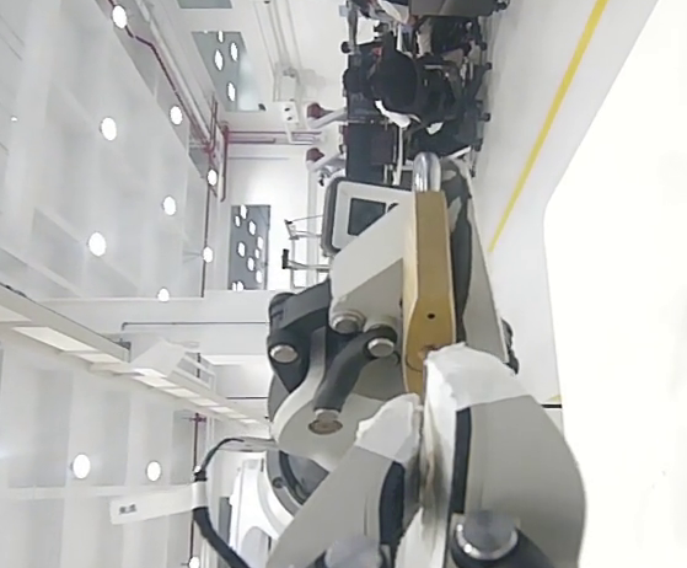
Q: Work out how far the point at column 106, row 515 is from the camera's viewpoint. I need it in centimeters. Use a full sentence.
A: From where the picture was taken, the point at column 106, row 515 is about 593.1 centimeters away.
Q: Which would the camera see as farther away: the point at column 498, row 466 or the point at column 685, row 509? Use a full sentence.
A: Depth comparison of the point at column 498, row 466 and the point at column 685, row 509: the farther is the point at column 685, row 509.
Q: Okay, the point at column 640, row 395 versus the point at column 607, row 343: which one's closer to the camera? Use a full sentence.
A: Of the point at column 640, row 395 and the point at column 607, row 343, the lower depth value goes to the point at column 640, row 395.
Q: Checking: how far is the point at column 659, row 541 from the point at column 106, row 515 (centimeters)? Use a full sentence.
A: In the real scene, the point at column 659, row 541 and the point at column 106, row 515 are separated by 650.5 centimeters, point to point.
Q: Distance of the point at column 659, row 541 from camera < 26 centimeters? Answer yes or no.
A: No
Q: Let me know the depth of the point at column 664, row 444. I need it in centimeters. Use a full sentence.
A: The range from the camera to the point at column 664, row 444 is 41.8 centimeters.
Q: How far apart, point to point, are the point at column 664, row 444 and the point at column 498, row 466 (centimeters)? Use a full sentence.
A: A straight line from the point at column 664, row 444 to the point at column 498, row 466 would be 38.8 centimeters long.
